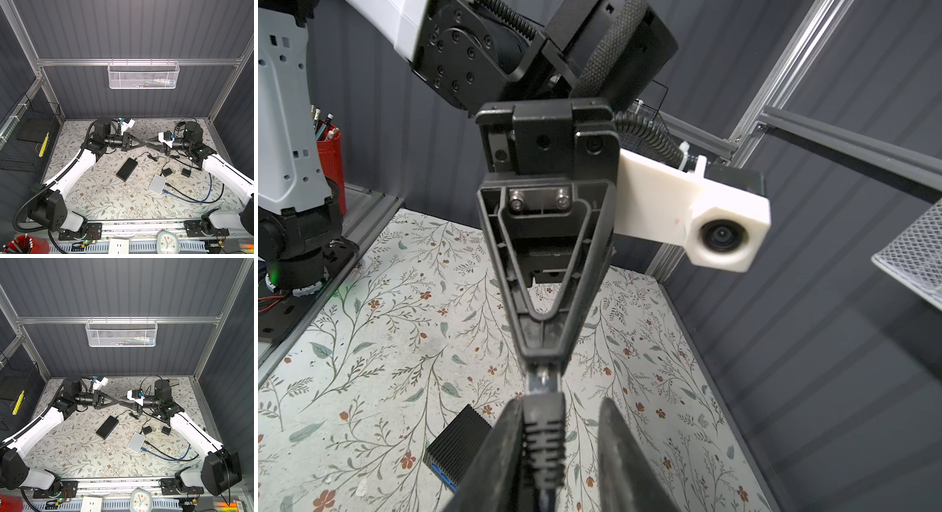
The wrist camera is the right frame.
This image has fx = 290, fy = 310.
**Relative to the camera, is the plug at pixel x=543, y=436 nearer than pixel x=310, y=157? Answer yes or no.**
yes

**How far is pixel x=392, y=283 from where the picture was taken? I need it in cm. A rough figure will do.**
Looks like 46 centimetres.

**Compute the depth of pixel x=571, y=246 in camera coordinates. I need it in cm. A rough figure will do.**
Close to 15 centimetres.

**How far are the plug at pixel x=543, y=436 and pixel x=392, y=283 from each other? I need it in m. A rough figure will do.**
That's roughly 0.52 metres.

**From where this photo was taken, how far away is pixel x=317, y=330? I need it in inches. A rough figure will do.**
About 14 inches.

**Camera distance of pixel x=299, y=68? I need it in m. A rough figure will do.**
I'd say 0.26 metres.

